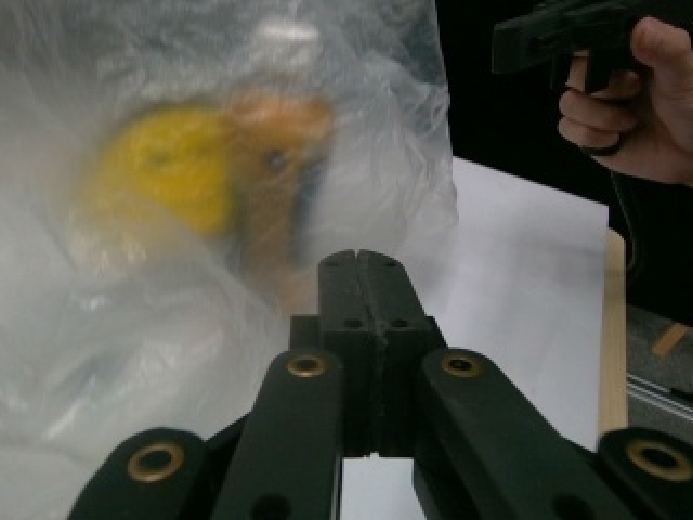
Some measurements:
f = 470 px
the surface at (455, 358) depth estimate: 3 inches
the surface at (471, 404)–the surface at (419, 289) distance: 11 inches
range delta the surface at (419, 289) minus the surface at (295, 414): 11 inches
